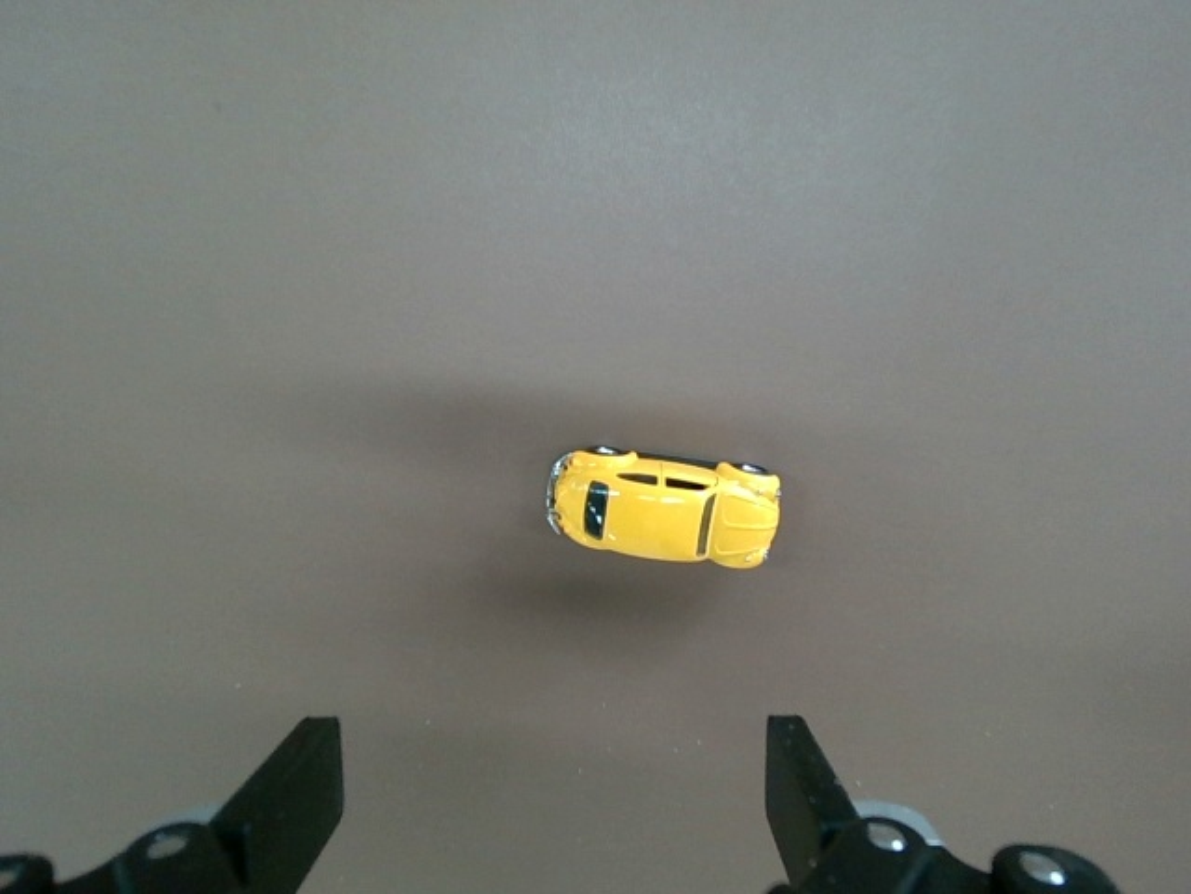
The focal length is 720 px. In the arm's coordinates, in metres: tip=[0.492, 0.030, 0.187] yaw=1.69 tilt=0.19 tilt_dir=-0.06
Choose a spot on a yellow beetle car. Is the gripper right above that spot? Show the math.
Yellow beetle car: pixel (622, 501)
Going straight down, the gripper lands at: (590, 491)
Gap right in the picture ≈ 0.015 m
Gap up in the picture ≈ -0.004 m
Picture right, in the arm's axes = (cos(yaw), sin(yaw)) = (cos(1.69), sin(1.69)) = (-0.119, 0.993)
Picture up, in the arm's axes = (-sin(yaw), cos(yaw)) = (-0.993, -0.119)
Move = gap right · picture right + gap up · picture up = 0.015 · (-0.119, 0.993) + (-0.004) · (-0.993, -0.119) = (0.002, 0.015) m
Goal = tip + move = (0.492, 0.030) + (0.002, 0.015) = (0.494, 0.045) m
Distance to move = √(0.002² + 0.015²) = 0.015 m
Lined up (within 0.02 m)? 0.015 < 0.02, so yes
